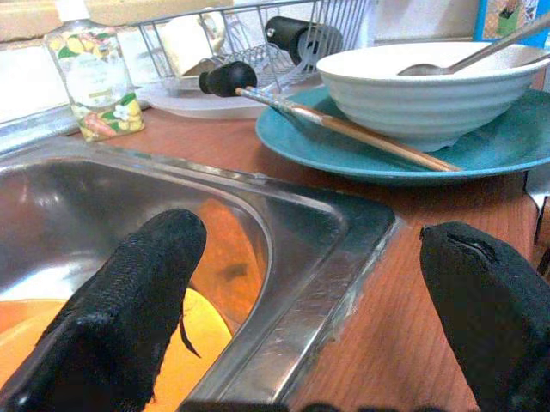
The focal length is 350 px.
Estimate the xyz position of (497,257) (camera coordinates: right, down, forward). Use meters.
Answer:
(0.046, 0.011, 0.072)

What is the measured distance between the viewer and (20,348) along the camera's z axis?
28.7cm

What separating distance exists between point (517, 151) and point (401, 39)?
23.21 inches

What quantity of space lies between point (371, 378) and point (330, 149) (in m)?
0.194

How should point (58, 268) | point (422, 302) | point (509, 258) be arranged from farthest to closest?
1. point (58, 268)
2. point (422, 302)
3. point (509, 258)

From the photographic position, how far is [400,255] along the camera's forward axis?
0.181 m

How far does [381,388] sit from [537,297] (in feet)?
0.260

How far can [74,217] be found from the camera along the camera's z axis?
396 millimetres

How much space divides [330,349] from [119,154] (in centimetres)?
31.6

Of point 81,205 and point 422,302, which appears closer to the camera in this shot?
point 422,302

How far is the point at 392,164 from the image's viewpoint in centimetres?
24.9

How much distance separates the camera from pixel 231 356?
5.39 inches

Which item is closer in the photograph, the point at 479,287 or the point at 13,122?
the point at 479,287

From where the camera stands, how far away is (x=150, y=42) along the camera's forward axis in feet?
1.799

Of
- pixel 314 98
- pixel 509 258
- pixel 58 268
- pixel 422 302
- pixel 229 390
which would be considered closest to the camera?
pixel 509 258

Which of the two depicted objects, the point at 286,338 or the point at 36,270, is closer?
the point at 286,338

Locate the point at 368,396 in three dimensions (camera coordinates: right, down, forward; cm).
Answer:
(3.2, 6.7, 12.2)

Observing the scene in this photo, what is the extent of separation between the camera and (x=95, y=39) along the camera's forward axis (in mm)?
384

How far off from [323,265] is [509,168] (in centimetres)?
10.4

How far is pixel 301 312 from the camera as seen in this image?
149 millimetres

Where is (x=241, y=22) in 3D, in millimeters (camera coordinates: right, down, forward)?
(-76, -393, 731)

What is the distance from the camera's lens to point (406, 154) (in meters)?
0.237

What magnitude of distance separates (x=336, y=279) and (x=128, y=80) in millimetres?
389
